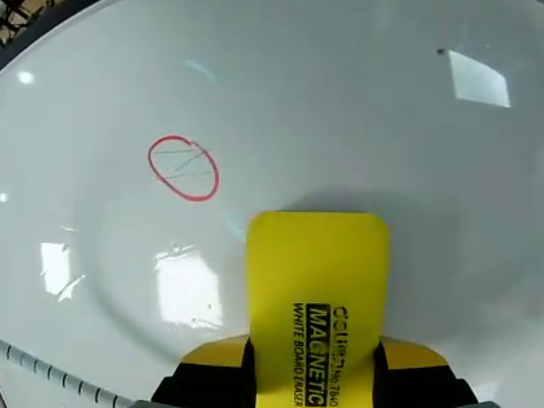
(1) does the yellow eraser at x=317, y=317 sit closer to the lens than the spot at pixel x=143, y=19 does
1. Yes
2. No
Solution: 1. Yes
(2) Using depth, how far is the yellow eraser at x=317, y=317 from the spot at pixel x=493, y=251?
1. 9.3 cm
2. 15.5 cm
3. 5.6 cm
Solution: 1. 9.3 cm
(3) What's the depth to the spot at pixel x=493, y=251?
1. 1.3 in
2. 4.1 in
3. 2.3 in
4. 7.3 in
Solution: 2. 4.1 in
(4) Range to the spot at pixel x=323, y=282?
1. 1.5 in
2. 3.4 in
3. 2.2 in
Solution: 2. 3.4 in
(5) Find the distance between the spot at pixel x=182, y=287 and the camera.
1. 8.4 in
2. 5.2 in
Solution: 2. 5.2 in
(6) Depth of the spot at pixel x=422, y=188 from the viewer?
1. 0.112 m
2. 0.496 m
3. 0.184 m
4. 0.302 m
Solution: 1. 0.112 m
